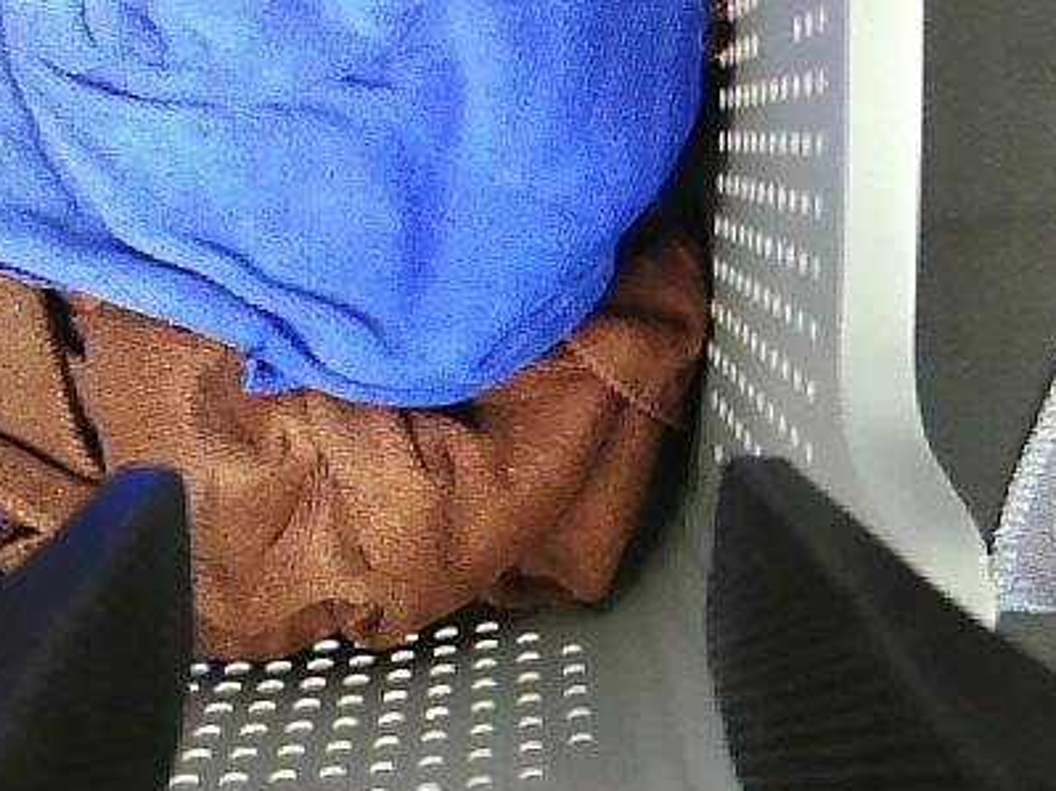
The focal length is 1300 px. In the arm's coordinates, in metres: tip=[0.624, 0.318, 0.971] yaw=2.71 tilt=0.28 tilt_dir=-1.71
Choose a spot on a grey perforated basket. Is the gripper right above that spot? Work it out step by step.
Grey perforated basket: at (541, 760)
Spot straight below the gripper: (492, 283)
Offset right in the picture ≈ 0.012 m
Offset up in the picture ≈ -0.088 m
Picture right, in the arm's axes = (cos(yaw), sin(yaw)) = (cos(2.71), sin(2.71)) = (-0.908, 0.418)
Picture up, in the arm's axes = (-sin(yaw), cos(yaw)) = (-0.418, -0.908)
Move = offset right × picture right + offset up × picture up = 0.012 × (-0.908, 0.418) + (-0.088) × (-0.418, -0.908) = (0.026, 0.085) m
Goal = tip + move = (0.624, 0.318) + (0.026, 0.085) = (0.650, 0.403) m
Distance to move = √(0.026² + 0.085²) = 0.089 m
Lined up (within 0.02 m)? 0.089 ≥ 0.02, so no
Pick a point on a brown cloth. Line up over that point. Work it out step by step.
Brown cloth: at (353, 522)
Spot straight below the gripper: (492, 283)
Offset right in the picture ≈ -0.029 m
Offset up in the picture ≈ -0.053 m
Picture right, in the arm's axes = (cos(yaw), sin(yaw)) = (cos(2.71), sin(2.71)) = (-0.908, 0.418)
Picture up, in the arm's axes = (-sin(yaw), cos(yaw)) = (-0.418, -0.908)
Move = offset right × picture right + offset up × picture up = -0.029 × (-0.908, 0.418) + (-0.053) × (-0.418, -0.908) = (0.048, 0.036) m
Goal = tip + move = (0.624, 0.318) + (0.048, 0.036) = (0.672, 0.354) m
Distance to move = √(0.048² + 0.036²) = 0.060 m
Lined up to begin with (within 0.02 m)? 0.060 ≥ 0.02, so no
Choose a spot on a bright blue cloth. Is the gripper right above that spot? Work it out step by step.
Bright blue cloth: at (329, 88)
Spot straight below the gripper: (492, 283)
Offset right in the picture ≈ -0.038 m
Offset up in the picture ≈ 0.043 m
Picture right, in the arm's axes = (cos(yaw), sin(yaw)) = (cos(2.71), sin(2.71)) = (-0.908, 0.418)
Picture up, in the arm's axes = (-sin(yaw), cos(yaw)) = (-0.418, -0.908)
Move = offset right × picture right + offset up × picture up = -0.038 × (-0.908, 0.418) + 0.043 × (-0.418, -0.908) = (0.017, -0.055) m
Goal = tip + move = (0.624, 0.318) + (0.017, -0.055) = (0.641, 0.263) m
Distance to move = √(0.017² + (-0.055)²) = 0.058 m
Lined up (within 0.02 m)? 0.058 ≥ 0.02, so no
